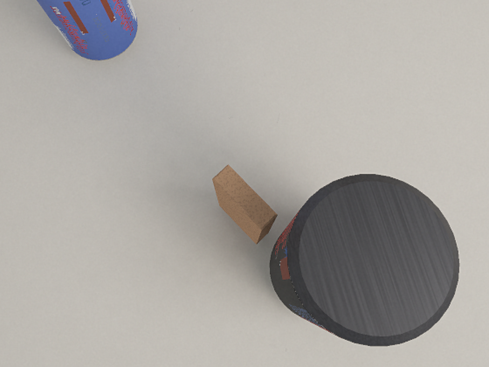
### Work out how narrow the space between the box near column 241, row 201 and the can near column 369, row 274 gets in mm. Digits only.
7

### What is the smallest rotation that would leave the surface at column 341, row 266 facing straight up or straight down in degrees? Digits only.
0

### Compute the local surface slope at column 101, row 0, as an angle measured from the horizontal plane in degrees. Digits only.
90

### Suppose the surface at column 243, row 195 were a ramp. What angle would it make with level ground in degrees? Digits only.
0

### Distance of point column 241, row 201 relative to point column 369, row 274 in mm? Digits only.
74

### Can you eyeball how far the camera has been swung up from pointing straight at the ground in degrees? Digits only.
13

